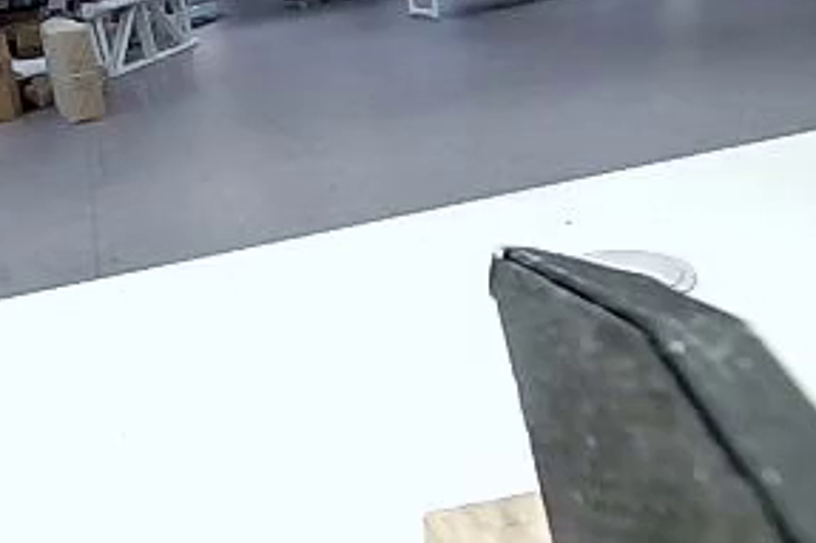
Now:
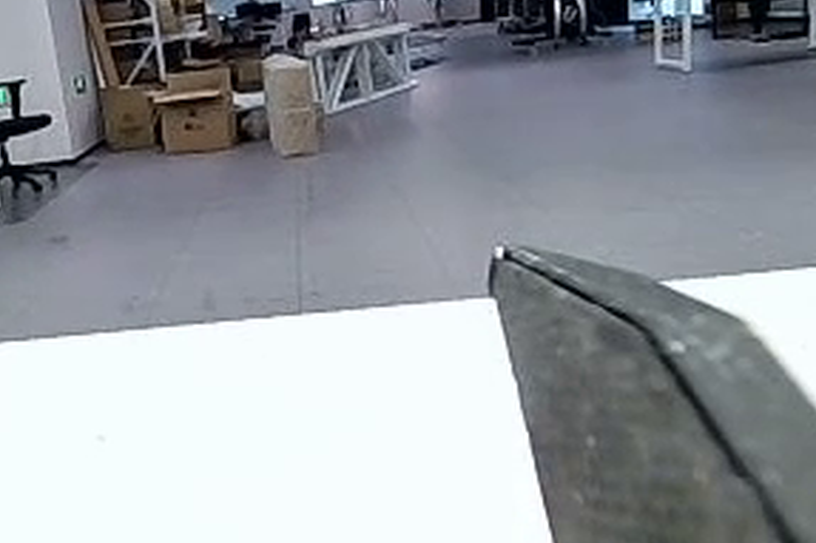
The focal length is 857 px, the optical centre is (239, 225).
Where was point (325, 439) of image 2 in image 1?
[81, 412]
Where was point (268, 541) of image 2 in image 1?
[20, 525]
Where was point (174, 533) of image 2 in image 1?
out of view
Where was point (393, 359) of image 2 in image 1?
[151, 323]
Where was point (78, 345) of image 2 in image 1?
out of view
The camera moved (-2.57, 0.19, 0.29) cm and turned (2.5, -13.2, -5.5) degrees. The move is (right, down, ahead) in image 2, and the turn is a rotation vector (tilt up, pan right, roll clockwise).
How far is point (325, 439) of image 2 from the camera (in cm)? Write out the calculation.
Same point in image 1: (81, 412)
Lens distortion: small
With the camera's turn undone = (81, 412) rotated by (-2.5, 13.2, 5.5) degrees = (261, 441)
Shift in x = 261 - 325 = -64 px
Pixels from centre = 261 - 239 = 22 px
Depth = (focal length * move right - pixels from centre * move ahead) / shift = (857 * (-2.57) - 22 * 0.29) / (-64) = (-2202.49 - 6.38) / (-64) = -2208.87 / (-64) = 34.5 cm
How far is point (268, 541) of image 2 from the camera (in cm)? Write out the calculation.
Same point in image 1: (20, 525)
Lens distortion: small
With the camera's turn undone = (20, 525) rotated by (-2.5, 13.2, 5.5) degrees = (191, 544)
Shift in x = 191 - 268 = -77 px
Pixels from centre = 191 - 239 = -48 px
Depth = (focal length * move right - pixels from centre * move ahead) / shift = (857 * (-2.57) - (-48) * 0.29) / (-77) = (-2202.49 - (-13.92)) / (-77) = -2188.57 / (-77) = 28.4 cm
